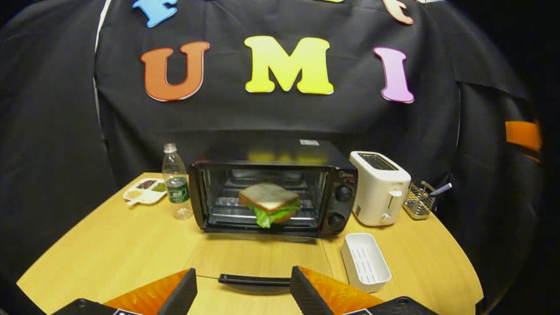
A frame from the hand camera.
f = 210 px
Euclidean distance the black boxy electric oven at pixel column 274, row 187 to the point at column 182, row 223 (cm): 26.0
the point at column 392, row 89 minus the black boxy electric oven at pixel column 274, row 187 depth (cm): 24.9
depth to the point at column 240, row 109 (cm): 77.8
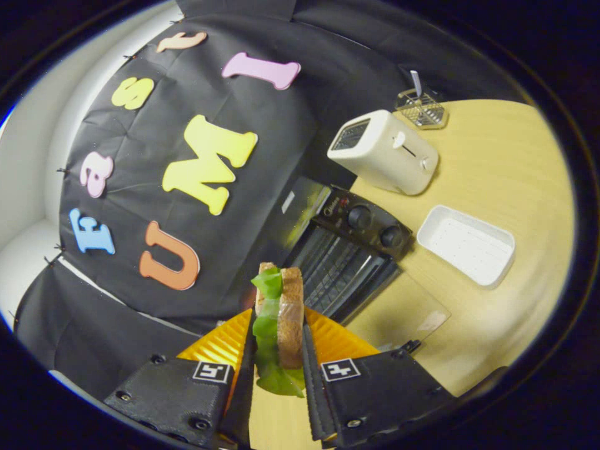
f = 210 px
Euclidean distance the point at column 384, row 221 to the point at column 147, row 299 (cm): 114.8
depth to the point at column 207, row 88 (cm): 52.7
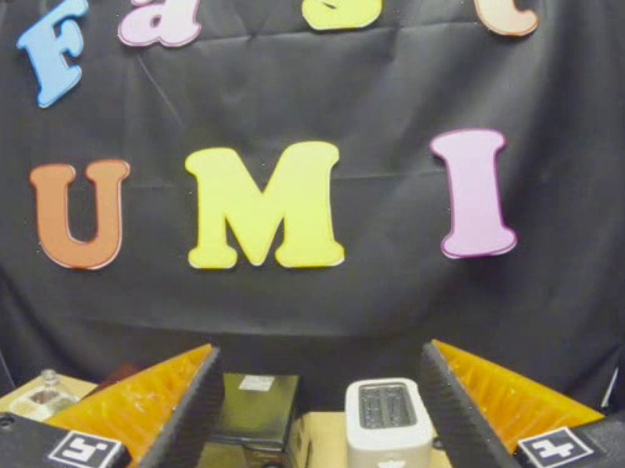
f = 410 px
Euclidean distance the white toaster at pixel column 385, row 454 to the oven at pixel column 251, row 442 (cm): 17.8
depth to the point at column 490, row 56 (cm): 76.3
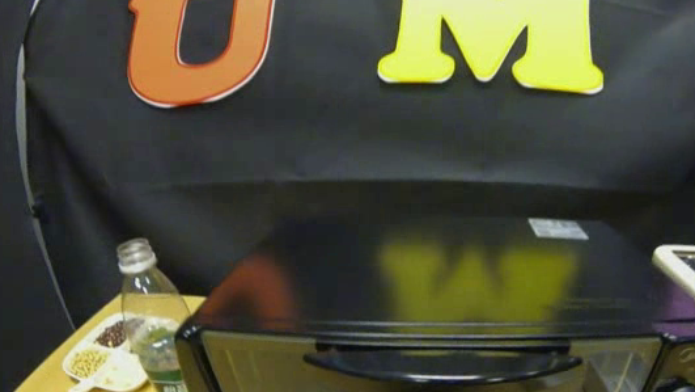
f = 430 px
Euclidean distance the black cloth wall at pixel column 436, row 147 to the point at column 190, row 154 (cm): 39.2
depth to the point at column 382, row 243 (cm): 31.9
